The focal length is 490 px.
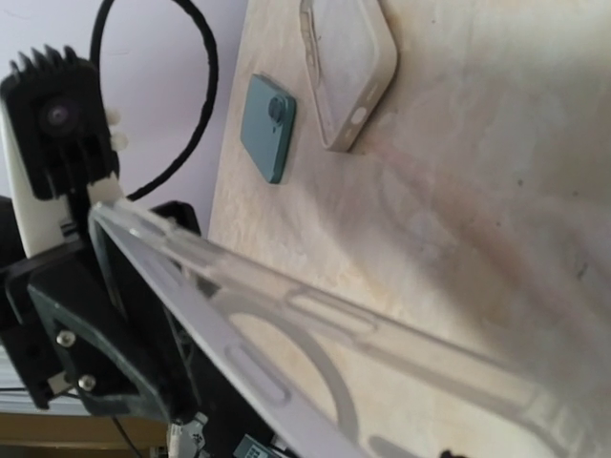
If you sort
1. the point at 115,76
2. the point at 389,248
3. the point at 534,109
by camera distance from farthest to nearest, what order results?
the point at 115,76 → the point at 389,248 → the point at 534,109

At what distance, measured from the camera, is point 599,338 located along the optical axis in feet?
0.374

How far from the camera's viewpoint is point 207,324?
3.97 inches

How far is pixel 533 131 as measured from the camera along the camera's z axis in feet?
0.463

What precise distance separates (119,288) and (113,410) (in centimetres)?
6.0

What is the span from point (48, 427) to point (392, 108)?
1745mm

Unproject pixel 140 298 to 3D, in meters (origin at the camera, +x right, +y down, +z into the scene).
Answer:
(-0.050, 0.021, 0.146)

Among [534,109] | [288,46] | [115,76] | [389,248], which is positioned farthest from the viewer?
[115,76]

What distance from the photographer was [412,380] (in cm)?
19.3

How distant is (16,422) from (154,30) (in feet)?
4.921

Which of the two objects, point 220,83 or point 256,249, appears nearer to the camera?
point 256,249

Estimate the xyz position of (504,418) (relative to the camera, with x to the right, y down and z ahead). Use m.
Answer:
(0.065, 0.060, 0.142)

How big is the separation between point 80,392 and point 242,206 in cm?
33.8

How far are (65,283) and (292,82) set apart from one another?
26.1 centimetres

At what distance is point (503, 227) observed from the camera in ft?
0.497

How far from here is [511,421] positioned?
0.140m

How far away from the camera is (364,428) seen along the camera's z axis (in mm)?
227

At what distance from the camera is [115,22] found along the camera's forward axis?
58.6 centimetres

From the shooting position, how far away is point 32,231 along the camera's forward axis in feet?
0.632

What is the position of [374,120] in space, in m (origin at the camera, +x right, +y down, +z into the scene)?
(0.037, -0.055, 0.241)

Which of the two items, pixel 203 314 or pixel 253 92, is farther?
pixel 253 92

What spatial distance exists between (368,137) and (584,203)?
0.139m

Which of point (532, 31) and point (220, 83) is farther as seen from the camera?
point (220, 83)
